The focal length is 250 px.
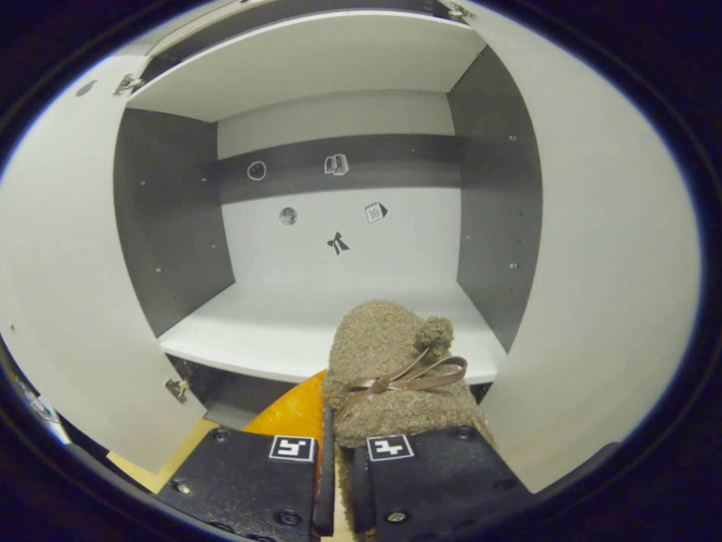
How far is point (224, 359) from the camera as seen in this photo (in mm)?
249

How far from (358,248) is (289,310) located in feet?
0.621

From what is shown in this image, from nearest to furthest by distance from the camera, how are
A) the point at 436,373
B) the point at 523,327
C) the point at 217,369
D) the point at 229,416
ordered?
the point at 436,373
the point at 523,327
the point at 229,416
the point at 217,369

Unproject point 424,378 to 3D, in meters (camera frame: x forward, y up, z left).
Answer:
(0.098, -0.056, -0.031)

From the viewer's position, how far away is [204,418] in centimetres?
30.2

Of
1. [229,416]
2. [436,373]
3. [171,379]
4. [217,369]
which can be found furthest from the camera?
[217,369]

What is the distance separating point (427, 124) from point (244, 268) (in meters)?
0.524

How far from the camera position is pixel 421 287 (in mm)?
484

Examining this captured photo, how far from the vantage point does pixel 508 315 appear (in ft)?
0.812

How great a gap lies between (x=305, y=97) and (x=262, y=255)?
40.6cm

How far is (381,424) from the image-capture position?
0.079 m

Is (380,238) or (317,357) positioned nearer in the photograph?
(317,357)

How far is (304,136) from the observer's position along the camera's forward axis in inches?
15.57

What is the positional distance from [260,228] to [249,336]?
270mm

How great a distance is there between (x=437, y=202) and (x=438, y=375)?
0.394m

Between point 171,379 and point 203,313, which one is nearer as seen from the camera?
point 171,379

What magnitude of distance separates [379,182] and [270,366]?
1.268ft

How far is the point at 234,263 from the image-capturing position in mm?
500

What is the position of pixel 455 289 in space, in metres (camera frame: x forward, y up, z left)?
(0.445, -0.040, -0.186)

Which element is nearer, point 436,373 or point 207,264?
point 436,373

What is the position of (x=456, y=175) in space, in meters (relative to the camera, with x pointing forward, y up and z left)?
(0.400, 0.204, -0.187)

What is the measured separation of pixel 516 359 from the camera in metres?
0.192

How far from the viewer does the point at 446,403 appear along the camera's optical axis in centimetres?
8.8
